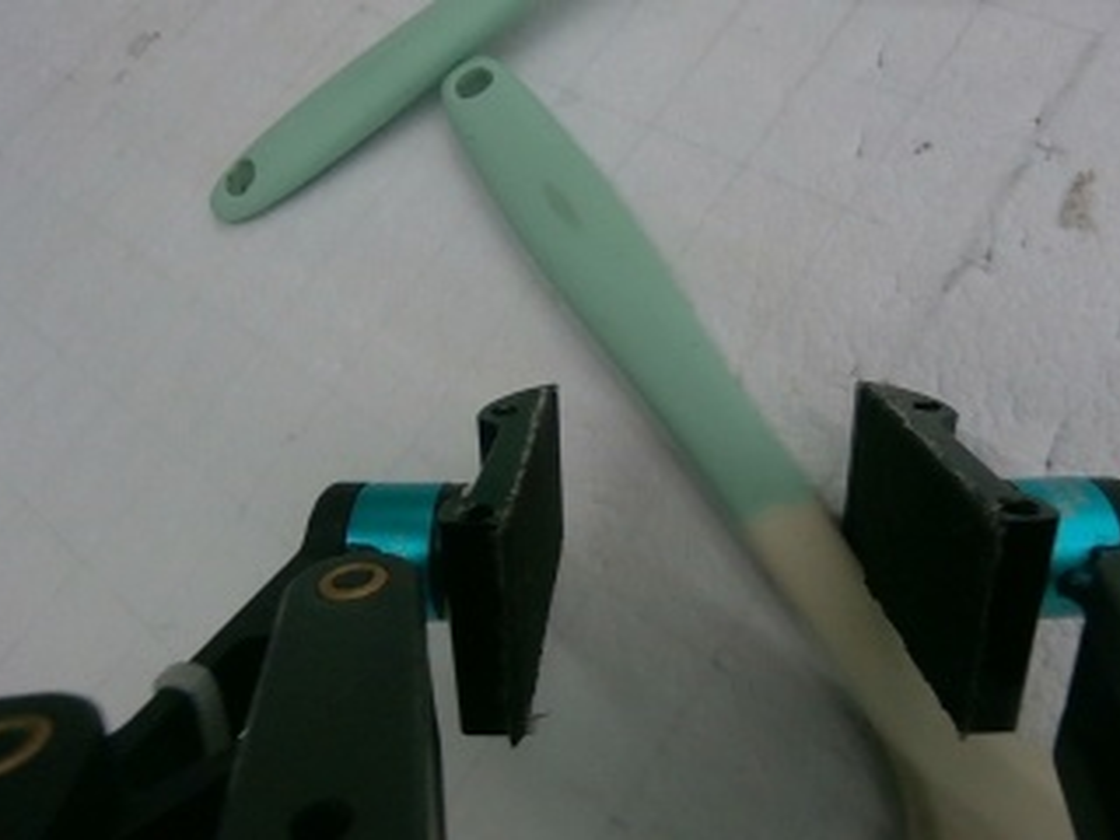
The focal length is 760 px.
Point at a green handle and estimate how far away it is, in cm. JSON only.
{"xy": [397, 71], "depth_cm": 13.9}
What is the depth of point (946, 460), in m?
0.07
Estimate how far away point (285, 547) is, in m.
0.12
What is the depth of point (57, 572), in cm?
12.7
